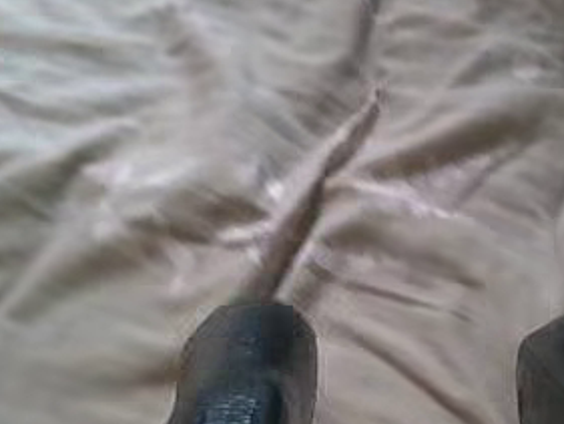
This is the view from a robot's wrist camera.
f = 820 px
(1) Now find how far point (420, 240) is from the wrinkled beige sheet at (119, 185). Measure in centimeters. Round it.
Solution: Roughly 17 cm.
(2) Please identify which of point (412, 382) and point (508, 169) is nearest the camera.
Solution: Point (412, 382) is in front.
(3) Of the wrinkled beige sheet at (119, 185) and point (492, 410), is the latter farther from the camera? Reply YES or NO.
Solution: NO
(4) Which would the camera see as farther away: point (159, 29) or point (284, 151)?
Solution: Point (159, 29) sits farther back.
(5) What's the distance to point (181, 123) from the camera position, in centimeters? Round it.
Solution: Its depth is about 50 cm.
